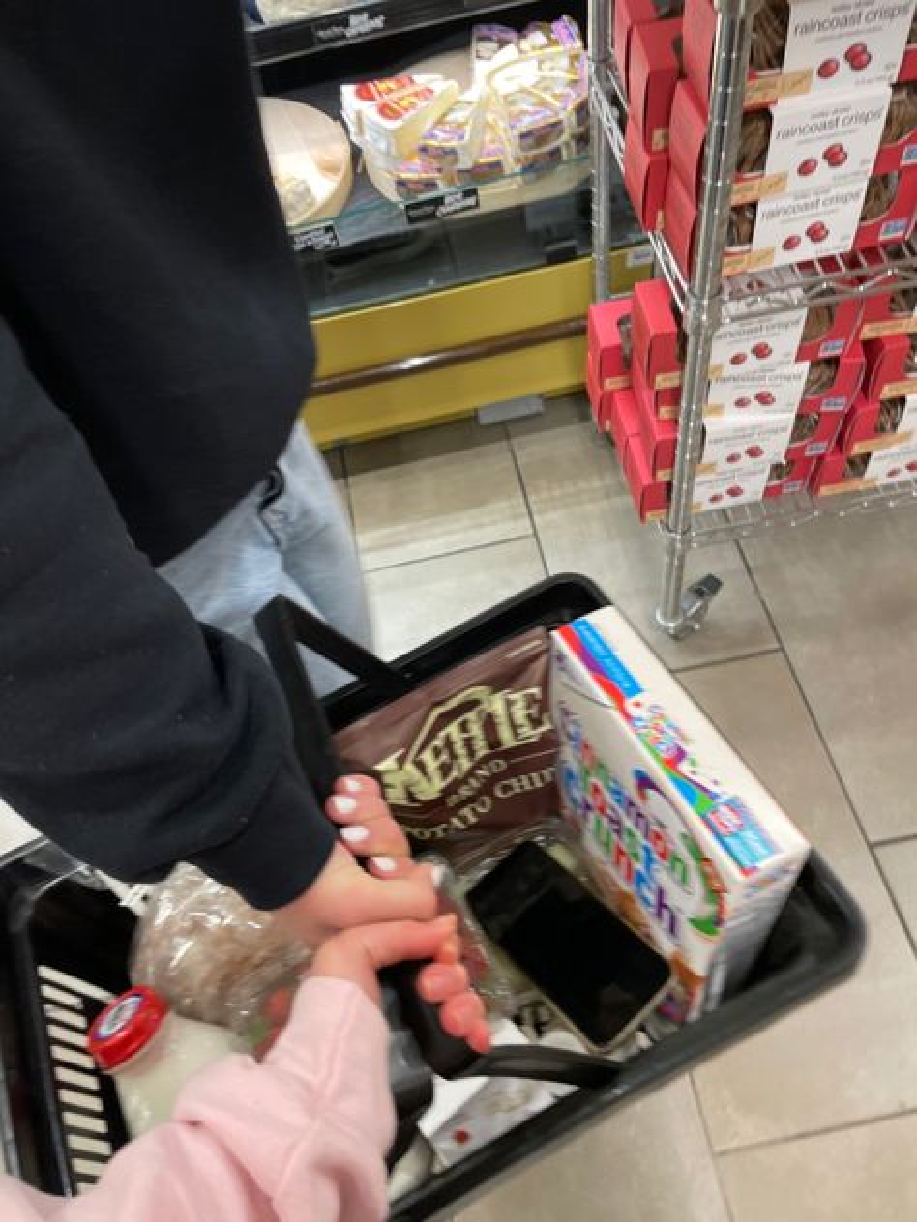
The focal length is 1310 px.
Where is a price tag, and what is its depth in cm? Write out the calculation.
Location: (442, 205)
Opposite edges: (405, 215), (478, 198)
Size in pixels = √((478 − 405)² + (215 − 198)²) = 75 px
True size ≈ 8.3 cm
Depth = focal length × true size ÷ size in pixels = 1310 × 8.3 ÷ 75 = 145.0 cm
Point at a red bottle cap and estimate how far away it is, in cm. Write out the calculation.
Location: (126, 1027)
Opposite edges: (95, 1062), (155, 992)
Size in pixels = √((155 − 95)² + (1062 − 992)²) = 92 px
True size ≈ 5.4 cm
Depth = focal length × true size ÷ size in pixels = 1310 × 5.4 ÷ 92 = 76.9 cm
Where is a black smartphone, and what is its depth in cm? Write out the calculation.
Location: (569, 946)
Opposite edges: (494, 869), (641, 1019)
Size in pixels = √((641 − 494)² + (1019 − 869)²) = 210 px
True size ≈ 14.0 cm
Depth = focal length × true size ÷ size in pixels = 1310 × 14.0 ÷ 210 = 87.3 cm
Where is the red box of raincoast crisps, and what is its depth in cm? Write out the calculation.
Location: (743, 333)
Opposite edges: (633, 339), (857, 323)
Size in pixels = √((857 − 633)² + (339 − 323)²) = 225 px
True size ≈ 20.1 cm
Depth = focal length × true size ÷ size in pixels = 1310 × 20.1 ÷ 225 = 117.0 cm
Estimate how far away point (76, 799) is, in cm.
60.1
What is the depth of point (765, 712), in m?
1.41
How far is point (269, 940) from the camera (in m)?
0.82
